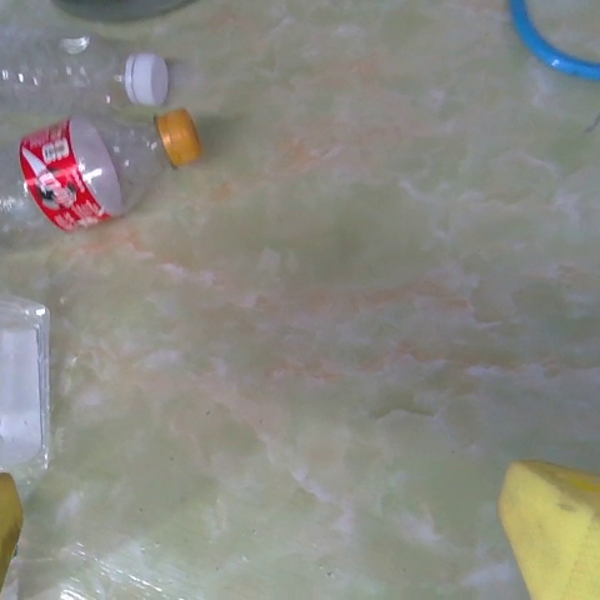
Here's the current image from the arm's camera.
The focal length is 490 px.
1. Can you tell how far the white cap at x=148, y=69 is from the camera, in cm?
30.8 centimetres, roughly.
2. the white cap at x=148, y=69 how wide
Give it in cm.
2.9 centimetres, roughly.
